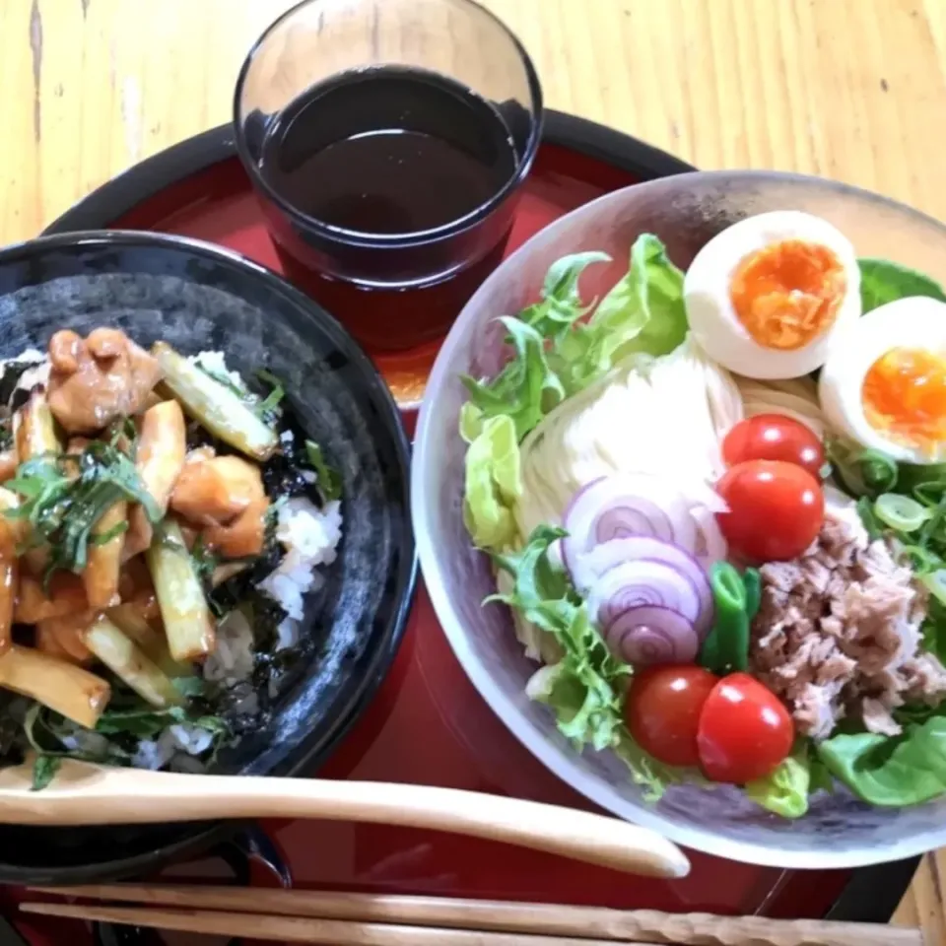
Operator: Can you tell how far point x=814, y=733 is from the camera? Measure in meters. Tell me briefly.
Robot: The range from the camera to point x=814, y=733 is 0.478 m.
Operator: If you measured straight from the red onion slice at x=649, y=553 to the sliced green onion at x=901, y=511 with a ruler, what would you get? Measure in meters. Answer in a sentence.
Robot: In the real scene, the red onion slice at x=649, y=553 and the sliced green onion at x=901, y=511 are separated by 0.081 m, point to point.
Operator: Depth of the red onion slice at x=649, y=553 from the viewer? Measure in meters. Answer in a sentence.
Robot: The z-distance from the camera to the red onion slice at x=649, y=553 is 0.481 m.
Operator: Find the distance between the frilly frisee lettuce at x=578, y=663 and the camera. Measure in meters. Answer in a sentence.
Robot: Looking through the camera, the frilly frisee lettuce at x=578, y=663 is about 0.475 m away.
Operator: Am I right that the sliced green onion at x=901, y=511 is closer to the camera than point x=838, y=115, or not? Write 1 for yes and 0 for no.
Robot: 1
